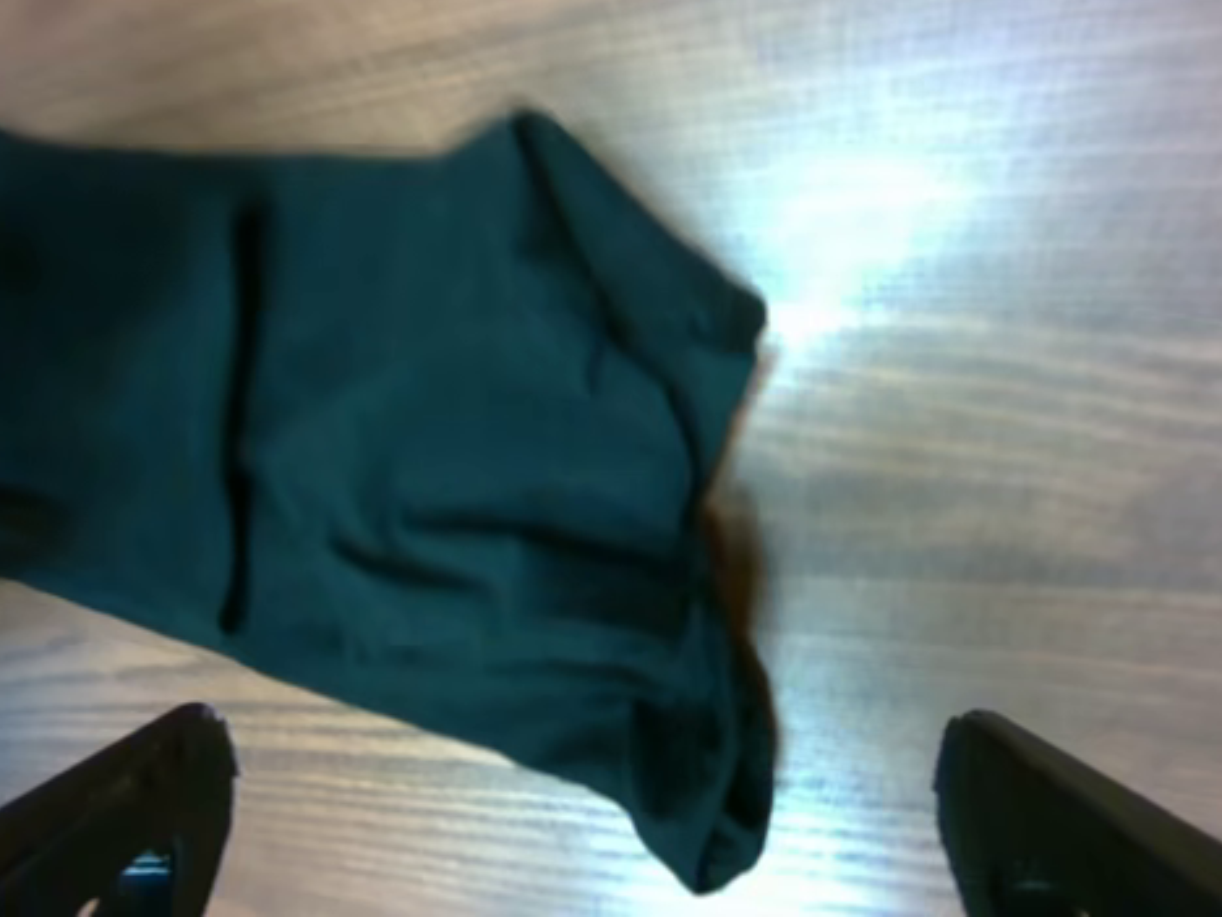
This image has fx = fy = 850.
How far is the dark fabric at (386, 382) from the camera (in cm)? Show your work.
Real size ≈ 24.7 cm
Endpoints: (256, 667), (506, 121)
Size in the image = √((506 − 256)² + (667 − 121)²) = 601 px
Depth = focal length × real size / size in the image = 850 × 24.7 / 601 = 34.9 cm
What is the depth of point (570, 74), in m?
0.291
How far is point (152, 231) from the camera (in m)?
0.346
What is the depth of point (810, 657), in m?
0.294
